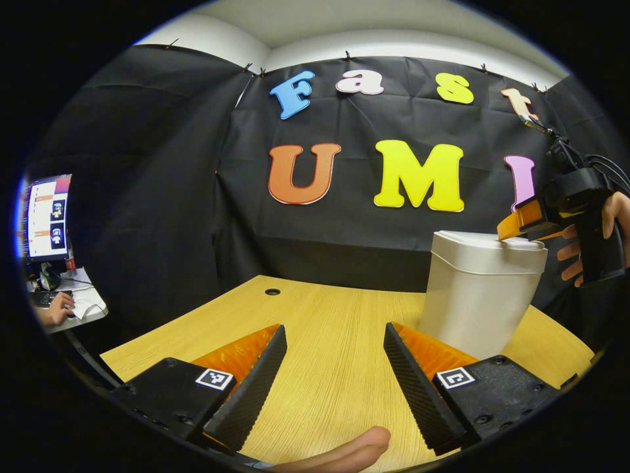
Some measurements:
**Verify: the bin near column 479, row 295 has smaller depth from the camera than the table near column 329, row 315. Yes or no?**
Yes

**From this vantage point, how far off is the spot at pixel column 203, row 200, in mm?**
761 mm

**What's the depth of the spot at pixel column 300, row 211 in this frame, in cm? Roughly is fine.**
75 cm

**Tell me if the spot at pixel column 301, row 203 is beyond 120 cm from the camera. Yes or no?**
No

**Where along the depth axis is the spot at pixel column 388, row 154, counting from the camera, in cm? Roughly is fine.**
66 cm

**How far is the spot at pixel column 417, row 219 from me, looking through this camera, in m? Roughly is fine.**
0.64 m

